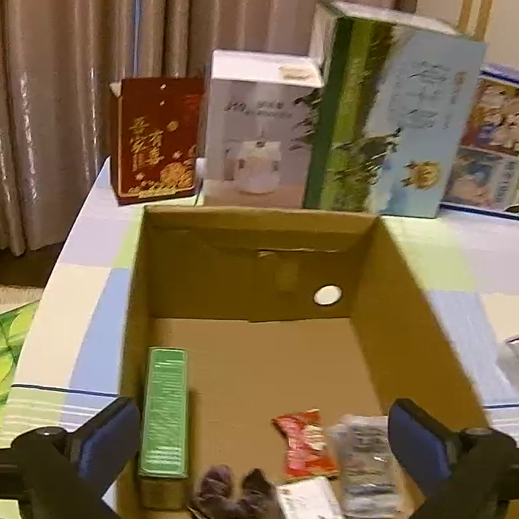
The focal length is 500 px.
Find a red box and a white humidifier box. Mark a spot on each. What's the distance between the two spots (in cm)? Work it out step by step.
Red box: pixel (156, 147), depth ≈ 60.7 cm
White humidifier box: pixel (257, 127), depth ≈ 59.7 cm
Gap across the image ≈ 13.0 cm
Depth gap = 60.7 - 59.7 = 1.0 cm
Total distance = √(gap across the image² + depth gap²) = √(13.0² + 1.0²) = 13.0 cm
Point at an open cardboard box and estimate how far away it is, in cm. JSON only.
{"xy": [420, 315], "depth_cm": 37.0}
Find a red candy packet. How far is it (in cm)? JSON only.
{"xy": [307, 442], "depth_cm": 38.6}
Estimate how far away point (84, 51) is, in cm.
135.6
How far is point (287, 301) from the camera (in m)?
0.495
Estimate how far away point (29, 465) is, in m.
0.083
